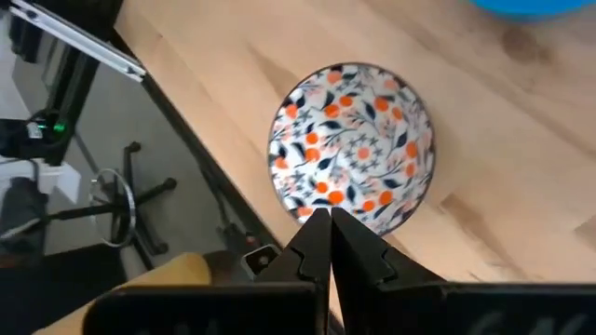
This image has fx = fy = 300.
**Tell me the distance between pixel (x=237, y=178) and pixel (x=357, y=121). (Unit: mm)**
163

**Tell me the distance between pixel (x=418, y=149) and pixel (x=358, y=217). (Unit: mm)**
66

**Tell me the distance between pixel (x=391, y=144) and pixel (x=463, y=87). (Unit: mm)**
65

